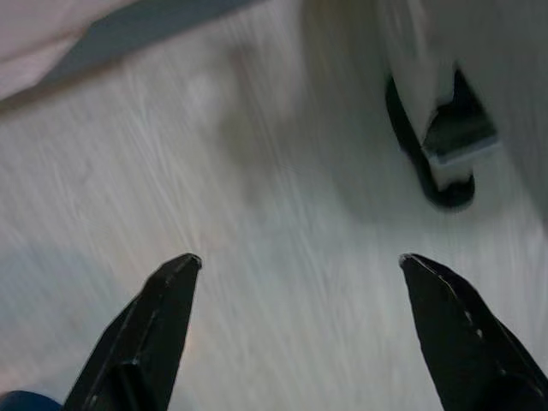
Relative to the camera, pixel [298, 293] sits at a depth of 560 mm.
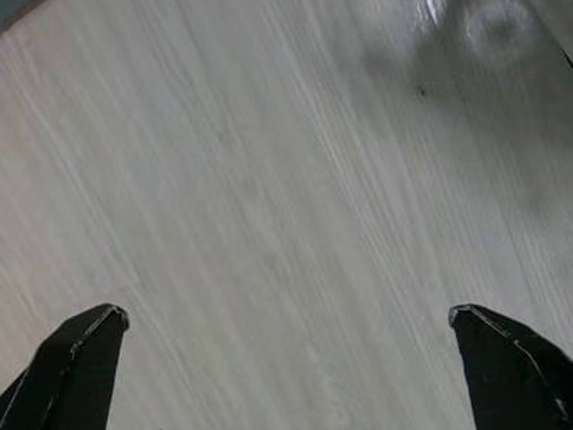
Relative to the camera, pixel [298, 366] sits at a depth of 597 mm.
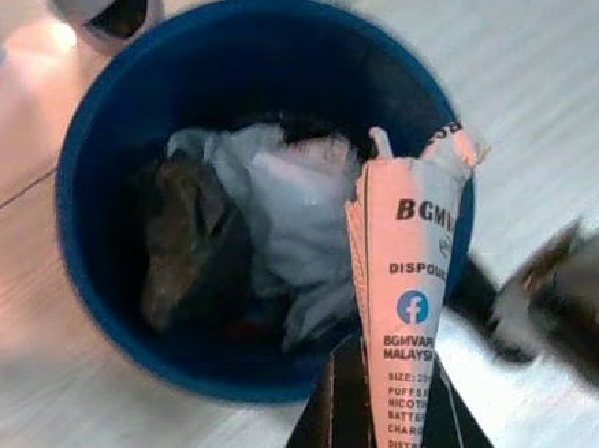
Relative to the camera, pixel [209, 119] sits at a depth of 563 mm.
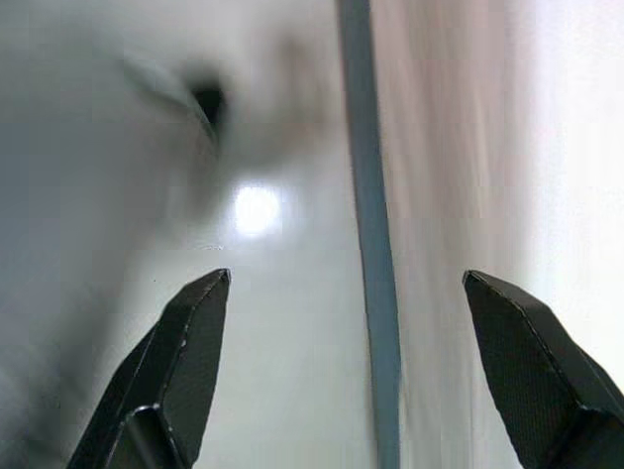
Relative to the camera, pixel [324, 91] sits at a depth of 572 mm.
